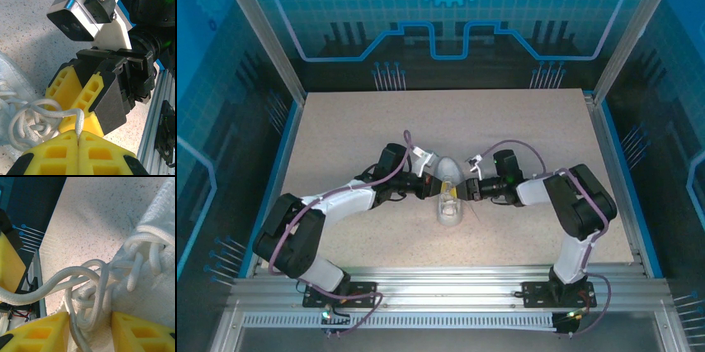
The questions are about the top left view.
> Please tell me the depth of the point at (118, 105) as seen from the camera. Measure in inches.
~5.2 in.
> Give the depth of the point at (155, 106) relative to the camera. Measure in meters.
~0.456 m.
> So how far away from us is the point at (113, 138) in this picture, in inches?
~11.2 in.
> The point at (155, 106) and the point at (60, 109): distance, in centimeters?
~40.1 cm.
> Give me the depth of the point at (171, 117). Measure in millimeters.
~424 mm.
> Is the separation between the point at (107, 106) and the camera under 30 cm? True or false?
True.
